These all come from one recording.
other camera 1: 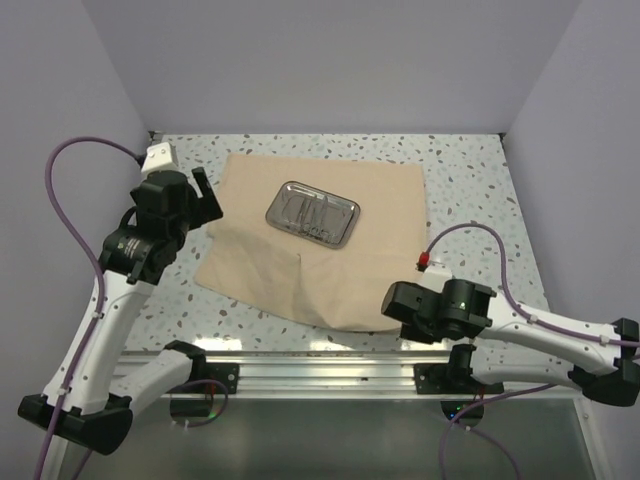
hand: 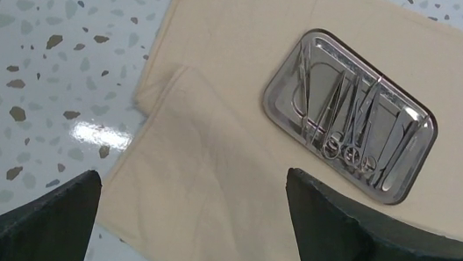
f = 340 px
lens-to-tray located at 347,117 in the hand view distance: 49 cm.
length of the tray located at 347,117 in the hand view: 25 cm.
